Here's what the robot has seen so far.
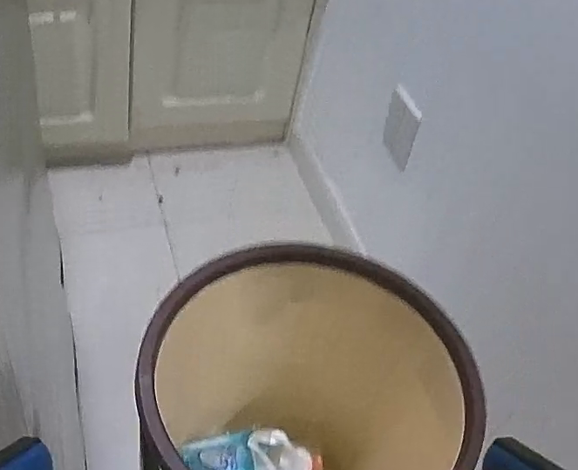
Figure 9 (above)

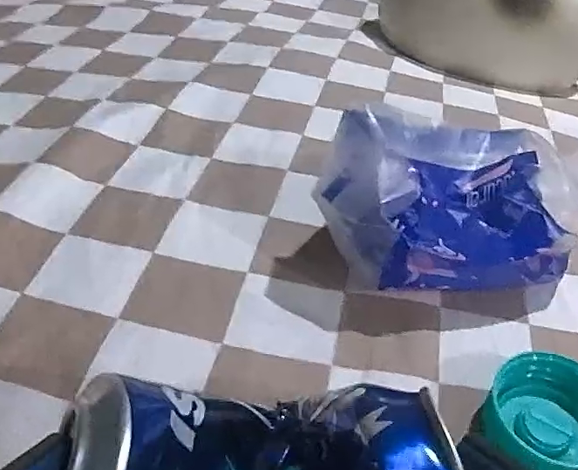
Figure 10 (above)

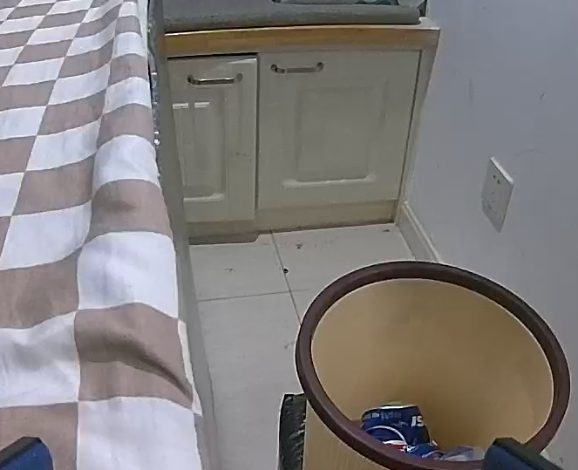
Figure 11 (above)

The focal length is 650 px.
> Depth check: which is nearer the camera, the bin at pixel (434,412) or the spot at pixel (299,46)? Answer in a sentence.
Of the bin at pixel (434,412) and the spot at pixel (299,46), the lower depth value goes to the bin at pixel (434,412).
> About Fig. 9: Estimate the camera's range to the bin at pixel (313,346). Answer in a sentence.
The range from the camera to the bin at pixel (313,346) is 22.8 in.
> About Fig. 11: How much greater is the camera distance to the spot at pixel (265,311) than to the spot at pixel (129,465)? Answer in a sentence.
Along the optical axis, the spot at pixel (265,311) is offset behind the spot at pixel (129,465) by 45.5 in.
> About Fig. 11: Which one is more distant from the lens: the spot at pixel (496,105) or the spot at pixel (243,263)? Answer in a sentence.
Given the spot at pixel (496,105) and the spot at pixel (243,263), the farther one from the lens is the spot at pixel (243,263).
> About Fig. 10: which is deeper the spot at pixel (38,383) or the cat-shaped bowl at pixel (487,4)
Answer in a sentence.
Comparing the cat-shaped bowl at pixel (487,4) and the spot at pixel (38,383), the more distant object is the cat-shaped bowl at pixel (487,4).
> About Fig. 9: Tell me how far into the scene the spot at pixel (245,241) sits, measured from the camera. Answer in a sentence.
The distance between the lens and the spot at pixel (245,241) is 48.5 in.
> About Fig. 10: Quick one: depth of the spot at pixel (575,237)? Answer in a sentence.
From the lens, the spot at pixel (575,237) is about 11.4 in away.
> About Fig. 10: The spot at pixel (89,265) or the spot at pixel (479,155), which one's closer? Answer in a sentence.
Out of the spot at pixel (479,155) and the spot at pixel (89,265), closest to the camera is the spot at pixel (89,265).
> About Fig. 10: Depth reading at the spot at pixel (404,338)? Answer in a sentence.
The z-distance from the camera to the spot at pixel (404,338) is 9.4 in.
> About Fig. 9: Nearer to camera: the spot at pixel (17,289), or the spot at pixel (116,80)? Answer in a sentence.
When the spot at pixel (17,289) and the spot at pixel (116,80) are compared by distance to the camera, the closer is the spot at pixel (17,289).
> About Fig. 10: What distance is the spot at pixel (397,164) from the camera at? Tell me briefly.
The depth of the spot at pixel (397,164) is 9.4 in.
